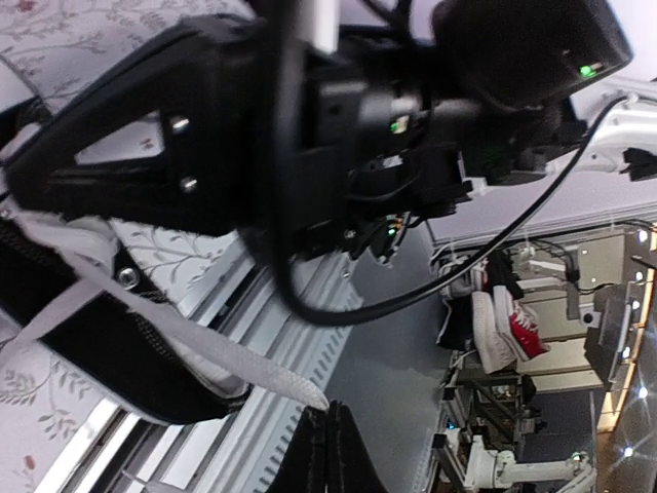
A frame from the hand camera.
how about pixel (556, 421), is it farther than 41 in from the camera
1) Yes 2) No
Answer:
1)
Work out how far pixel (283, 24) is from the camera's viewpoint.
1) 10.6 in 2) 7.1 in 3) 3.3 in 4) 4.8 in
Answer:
3)
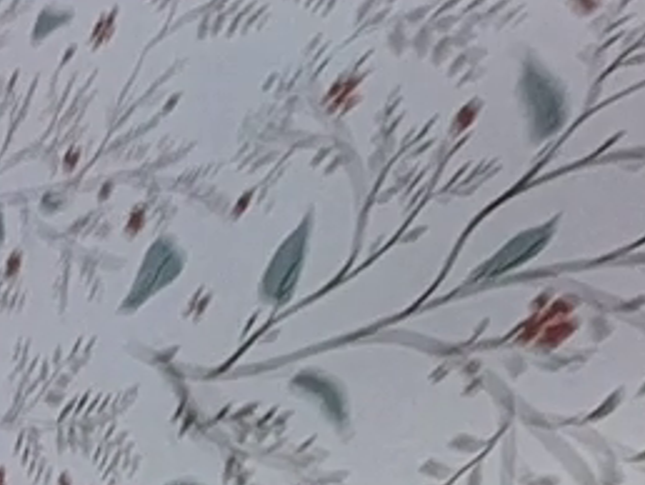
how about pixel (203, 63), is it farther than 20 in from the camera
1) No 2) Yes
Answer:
1)
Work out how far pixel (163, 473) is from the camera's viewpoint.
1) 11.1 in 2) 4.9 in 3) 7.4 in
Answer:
1)
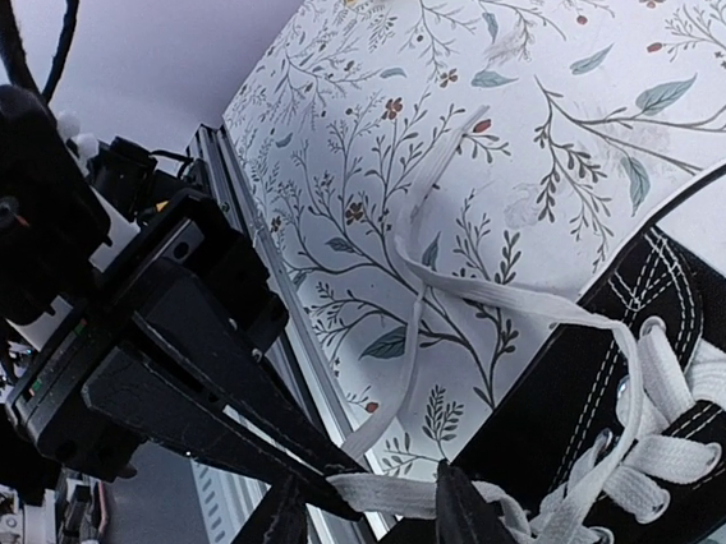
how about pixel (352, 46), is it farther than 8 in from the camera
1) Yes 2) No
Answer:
1)
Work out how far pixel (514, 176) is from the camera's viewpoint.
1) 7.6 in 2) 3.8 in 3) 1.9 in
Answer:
1)
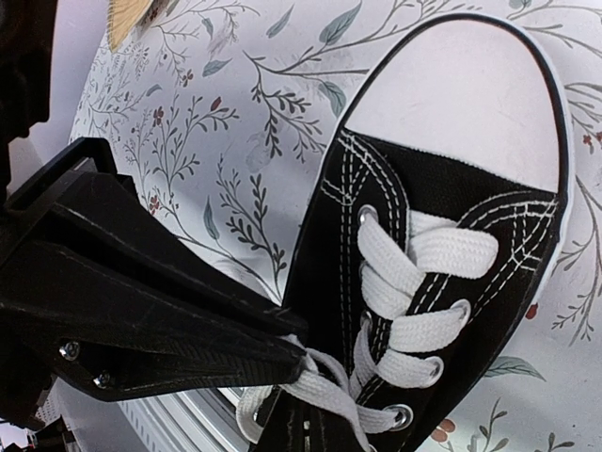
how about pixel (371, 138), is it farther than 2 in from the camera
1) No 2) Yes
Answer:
2)
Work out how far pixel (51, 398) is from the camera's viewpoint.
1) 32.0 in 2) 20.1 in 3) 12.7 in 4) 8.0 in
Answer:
2)
